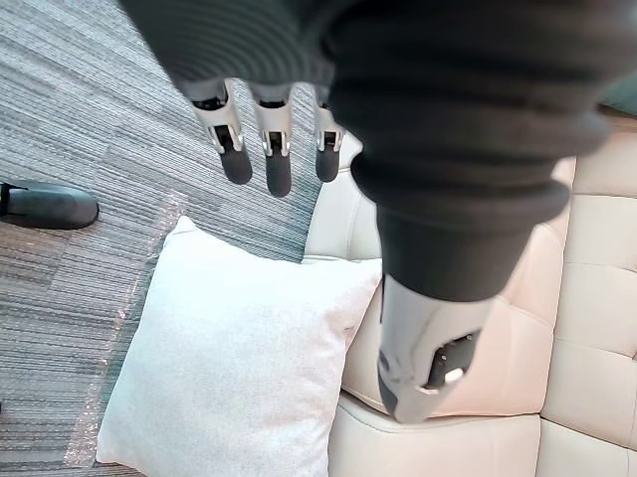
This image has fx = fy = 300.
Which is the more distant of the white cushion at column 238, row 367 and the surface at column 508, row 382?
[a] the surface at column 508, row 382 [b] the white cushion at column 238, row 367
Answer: [a] the surface at column 508, row 382
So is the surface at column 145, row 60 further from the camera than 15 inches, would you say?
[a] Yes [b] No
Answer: [a] Yes
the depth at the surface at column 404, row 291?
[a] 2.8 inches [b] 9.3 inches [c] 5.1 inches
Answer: [a] 2.8 inches
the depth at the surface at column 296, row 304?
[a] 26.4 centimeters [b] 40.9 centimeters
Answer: [b] 40.9 centimeters
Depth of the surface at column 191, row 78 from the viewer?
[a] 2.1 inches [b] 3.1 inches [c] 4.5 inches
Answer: [b] 3.1 inches
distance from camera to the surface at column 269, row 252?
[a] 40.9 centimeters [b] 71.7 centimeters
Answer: [b] 71.7 centimeters
